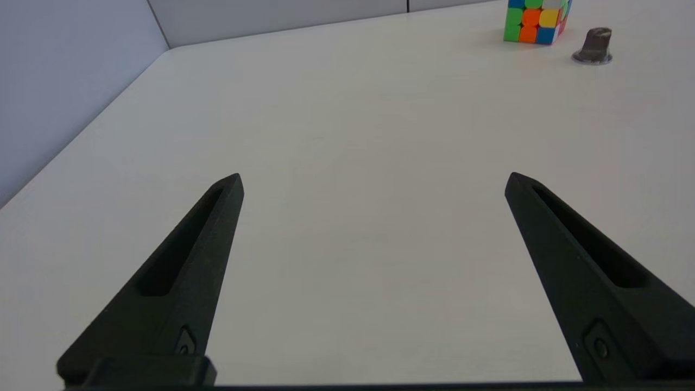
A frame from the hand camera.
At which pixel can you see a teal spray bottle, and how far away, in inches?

Not found

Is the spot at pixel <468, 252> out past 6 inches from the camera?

Yes

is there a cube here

Yes

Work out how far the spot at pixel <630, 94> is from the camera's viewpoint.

12.1 inches

